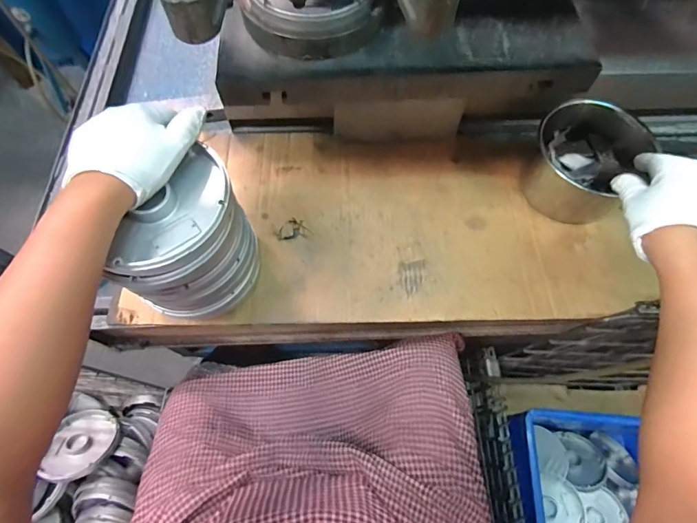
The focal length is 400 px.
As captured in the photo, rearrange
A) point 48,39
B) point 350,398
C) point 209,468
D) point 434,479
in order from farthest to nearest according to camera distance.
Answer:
point 48,39 → point 350,398 → point 209,468 → point 434,479

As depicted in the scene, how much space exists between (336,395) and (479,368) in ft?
1.232

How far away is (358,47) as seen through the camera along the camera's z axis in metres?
0.442

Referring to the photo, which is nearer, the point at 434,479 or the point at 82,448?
the point at 434,479

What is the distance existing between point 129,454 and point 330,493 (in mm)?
522

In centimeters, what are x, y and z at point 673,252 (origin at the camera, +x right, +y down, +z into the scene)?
(28.6, -0.8, 34.7)

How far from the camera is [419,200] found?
0.564m

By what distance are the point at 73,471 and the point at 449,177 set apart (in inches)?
32.97

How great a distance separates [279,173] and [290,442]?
0.397 m

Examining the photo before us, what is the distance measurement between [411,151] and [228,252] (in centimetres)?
33.8

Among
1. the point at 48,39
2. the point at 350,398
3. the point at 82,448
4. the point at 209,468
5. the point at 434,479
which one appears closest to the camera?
the point at 434,479

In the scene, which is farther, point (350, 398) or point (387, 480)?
point (350, 398)

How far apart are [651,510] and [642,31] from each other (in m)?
0.612

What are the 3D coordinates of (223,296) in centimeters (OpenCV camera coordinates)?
(-13.5, 3.7, 42.8)

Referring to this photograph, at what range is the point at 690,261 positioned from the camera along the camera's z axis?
0.338m

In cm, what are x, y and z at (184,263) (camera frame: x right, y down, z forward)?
(-14.1, 0.1, 33.8)

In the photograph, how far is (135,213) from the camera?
33.9cm

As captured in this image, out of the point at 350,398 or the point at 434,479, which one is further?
the point at 350,398

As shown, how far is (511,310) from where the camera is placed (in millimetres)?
494

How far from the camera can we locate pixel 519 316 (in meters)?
0.489

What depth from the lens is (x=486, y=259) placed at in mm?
528

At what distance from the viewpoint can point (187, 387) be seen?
675 millimetres

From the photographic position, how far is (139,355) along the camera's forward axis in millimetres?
1130
